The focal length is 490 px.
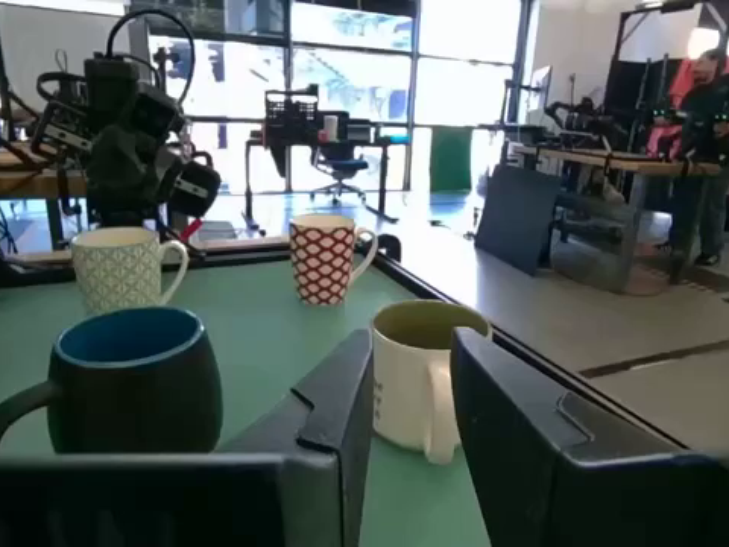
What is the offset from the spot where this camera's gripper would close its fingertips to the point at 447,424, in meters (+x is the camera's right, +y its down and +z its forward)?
(0.045, 0.087, 0.236)

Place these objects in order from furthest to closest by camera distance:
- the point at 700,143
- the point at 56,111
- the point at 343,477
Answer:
the point at 700,143 → the point at 56,111 → the point at 343,477

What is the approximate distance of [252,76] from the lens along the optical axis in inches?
162.12

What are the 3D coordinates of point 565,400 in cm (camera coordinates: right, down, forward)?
(3.0, 1.9, 7.1)

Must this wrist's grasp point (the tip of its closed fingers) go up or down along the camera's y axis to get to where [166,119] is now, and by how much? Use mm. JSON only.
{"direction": "up", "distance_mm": 180}

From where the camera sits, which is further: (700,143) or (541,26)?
(541,26)

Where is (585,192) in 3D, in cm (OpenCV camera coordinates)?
(151.5, -55.6, 333.6)

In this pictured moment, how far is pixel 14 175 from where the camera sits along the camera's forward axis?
1.033 meters

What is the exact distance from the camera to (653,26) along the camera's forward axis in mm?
3515

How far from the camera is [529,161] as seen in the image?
347.2 cm

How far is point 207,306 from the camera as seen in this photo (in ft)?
1.996

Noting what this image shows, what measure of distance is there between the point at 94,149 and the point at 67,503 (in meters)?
0.536

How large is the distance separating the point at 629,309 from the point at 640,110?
4.578 feet

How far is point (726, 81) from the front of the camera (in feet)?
9.707

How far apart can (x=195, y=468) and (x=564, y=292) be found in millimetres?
3056

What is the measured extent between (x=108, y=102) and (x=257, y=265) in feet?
1.059

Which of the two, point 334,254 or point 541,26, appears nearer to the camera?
point 334,254

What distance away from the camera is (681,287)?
2993 mm

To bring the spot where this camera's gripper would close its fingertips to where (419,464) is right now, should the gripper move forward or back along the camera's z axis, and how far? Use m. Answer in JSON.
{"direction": "forward", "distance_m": 0.239}

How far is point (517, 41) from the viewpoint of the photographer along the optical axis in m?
4.872

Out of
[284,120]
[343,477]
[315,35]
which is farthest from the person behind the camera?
[315,35]

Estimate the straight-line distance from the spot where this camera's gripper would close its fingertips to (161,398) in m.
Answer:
0.202

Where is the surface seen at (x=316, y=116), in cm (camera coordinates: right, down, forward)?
(-33.2, -109.4, 344.4)

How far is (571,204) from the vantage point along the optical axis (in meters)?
3.213

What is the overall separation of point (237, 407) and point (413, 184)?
4.549 metres

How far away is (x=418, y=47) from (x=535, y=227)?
2348 millimetres

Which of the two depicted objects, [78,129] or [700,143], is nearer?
[78,129]
